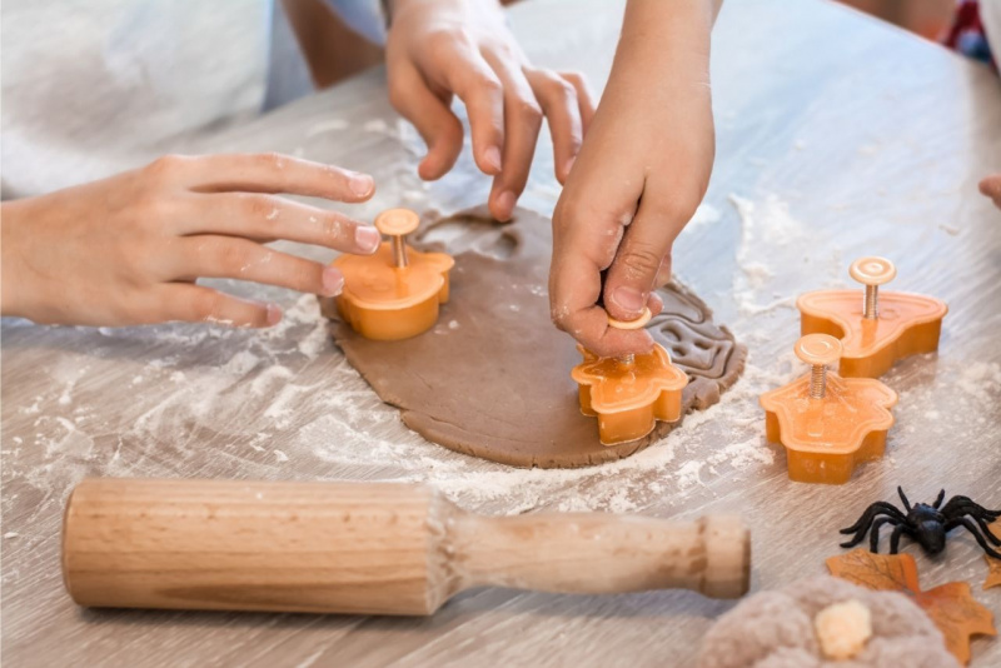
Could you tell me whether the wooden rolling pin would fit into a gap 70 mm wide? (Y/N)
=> Y
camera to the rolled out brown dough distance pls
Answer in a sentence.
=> It's about 682 mm away.
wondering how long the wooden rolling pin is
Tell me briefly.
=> Around 235 mm, longest side.
